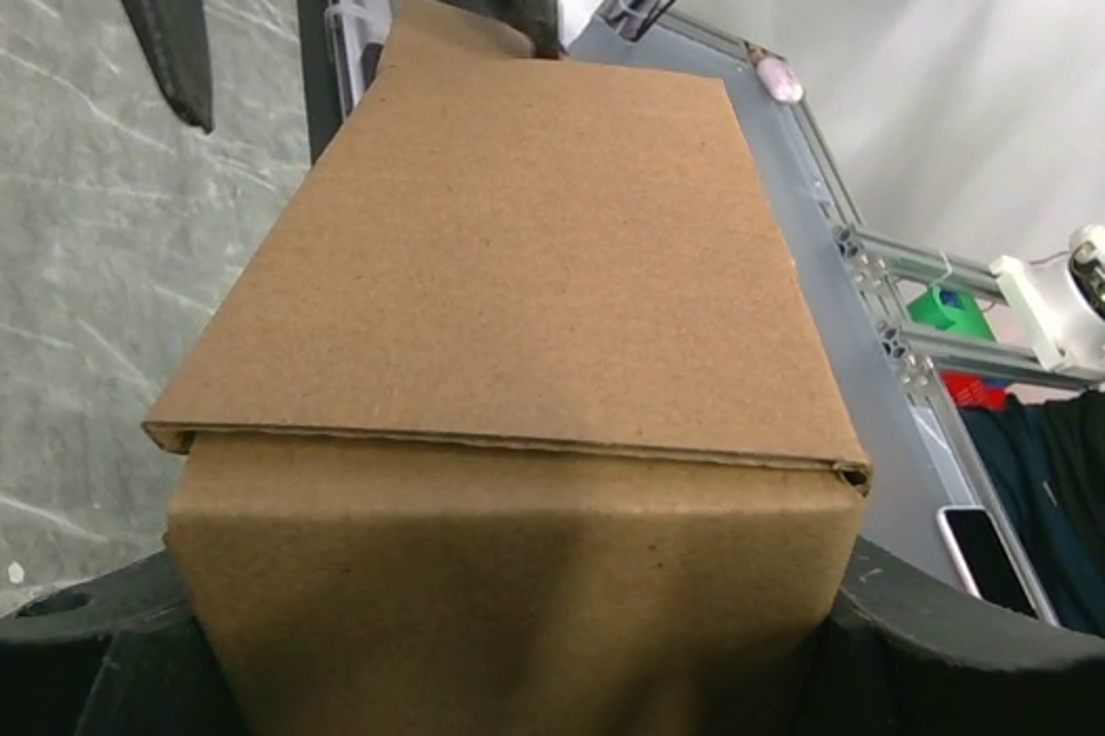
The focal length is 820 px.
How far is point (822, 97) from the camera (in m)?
1.176
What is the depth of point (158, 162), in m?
0.448
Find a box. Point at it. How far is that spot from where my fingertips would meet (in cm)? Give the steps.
Where the fingertips would meet: pixel (553, 461), depth ≈ 14.9 cm
Box: pixel (516, 510), depth ≈ 6.4 cm
Forward = object depth - fingertip depth = 6.4 - 14.9 = -8.5 cm
Right of the fingertips ≈ 0.0 cm
Down from the fingertips ≈ -0.6 cm
Total distance = √(forward² + right² + down²) = √((-8.5)² + 0.0² + (-0.6)²) = 8.5 cm
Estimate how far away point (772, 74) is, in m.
0.943
